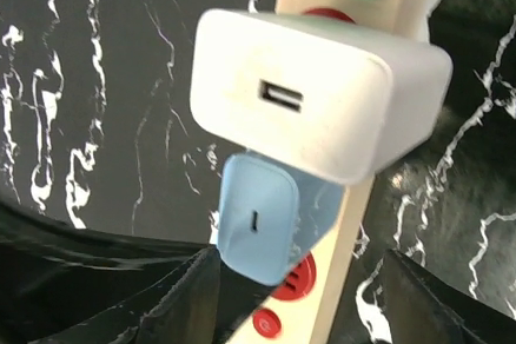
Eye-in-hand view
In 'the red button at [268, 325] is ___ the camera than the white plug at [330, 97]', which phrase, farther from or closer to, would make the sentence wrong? closer to
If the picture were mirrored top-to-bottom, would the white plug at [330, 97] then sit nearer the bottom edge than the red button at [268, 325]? yes
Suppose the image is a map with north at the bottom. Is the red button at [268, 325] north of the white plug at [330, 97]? yes
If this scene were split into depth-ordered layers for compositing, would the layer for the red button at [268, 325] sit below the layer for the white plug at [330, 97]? yes
